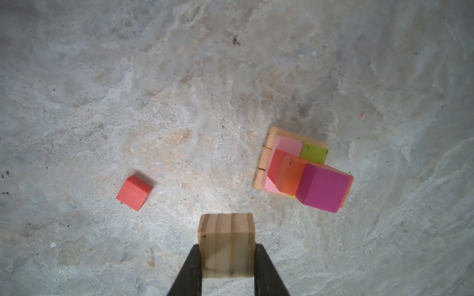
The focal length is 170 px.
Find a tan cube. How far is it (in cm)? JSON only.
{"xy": [227, 231], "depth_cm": 8.4}
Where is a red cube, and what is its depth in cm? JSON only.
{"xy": [134, 192], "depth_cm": 20.5}
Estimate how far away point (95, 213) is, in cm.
22.5
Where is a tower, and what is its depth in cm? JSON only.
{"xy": [302, 169], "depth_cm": 14.2}
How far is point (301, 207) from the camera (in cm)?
23.1
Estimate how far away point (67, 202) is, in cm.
22.1
